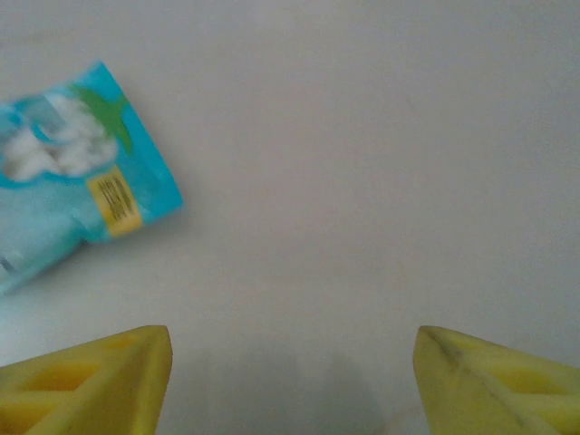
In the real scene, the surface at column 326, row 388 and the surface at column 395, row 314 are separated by 4.1 cm, point to point.
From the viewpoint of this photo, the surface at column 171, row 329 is 14.0 cm away.
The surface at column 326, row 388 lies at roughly 13.6 cm from the camera.
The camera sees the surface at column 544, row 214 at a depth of 17.5 cm.
